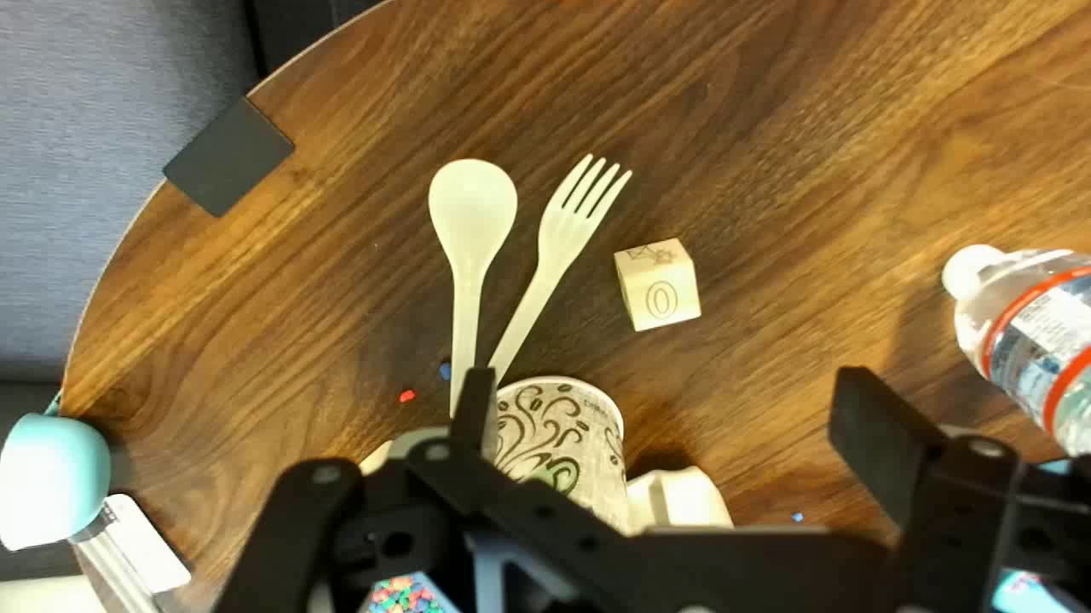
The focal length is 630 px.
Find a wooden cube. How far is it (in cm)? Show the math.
Pixel: (656, 284)
Endpoints: (649, 243), (669, 324)
Apparent span = √((669 − 649)² + (324 − 243)²) = 83 px
Physical span ≈ 3.8 cm
Distance = focal length × physical span / apparent span = 630 × 3.8 / 83 = 28.8 cm
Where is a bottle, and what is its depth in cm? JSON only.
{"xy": [1035, 333], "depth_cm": 23.4}
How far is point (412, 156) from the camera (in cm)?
26.3
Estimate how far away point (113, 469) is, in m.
0.344
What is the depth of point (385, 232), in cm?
28.1
